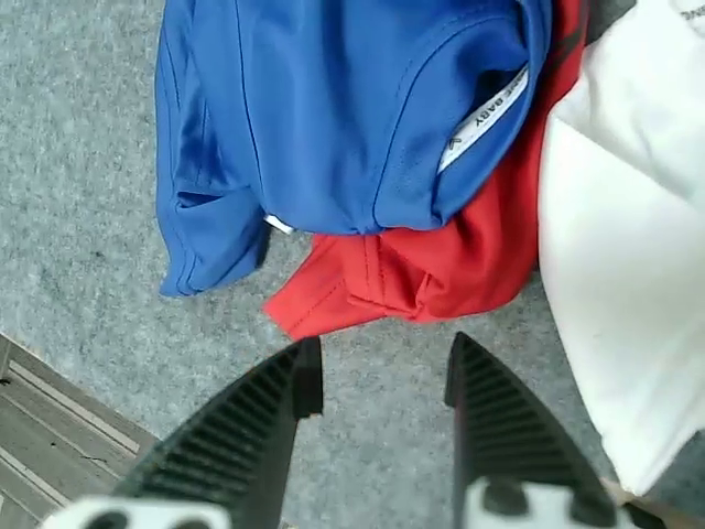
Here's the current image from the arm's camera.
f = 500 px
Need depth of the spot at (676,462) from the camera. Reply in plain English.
18.3 cm, roughly.
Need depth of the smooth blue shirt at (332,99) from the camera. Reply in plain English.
17.5 cm, roughly.
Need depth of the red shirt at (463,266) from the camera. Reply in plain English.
17.1 cm, roughly.
